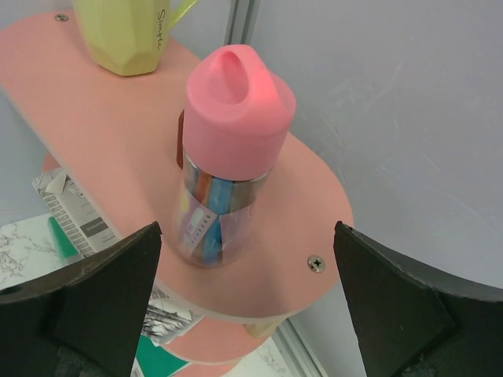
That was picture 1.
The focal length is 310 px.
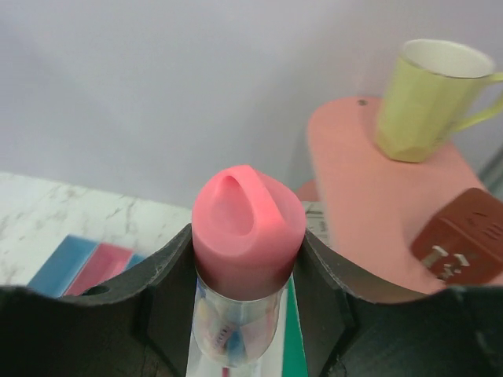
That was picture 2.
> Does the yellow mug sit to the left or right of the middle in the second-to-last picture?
left
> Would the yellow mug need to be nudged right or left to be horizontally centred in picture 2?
left
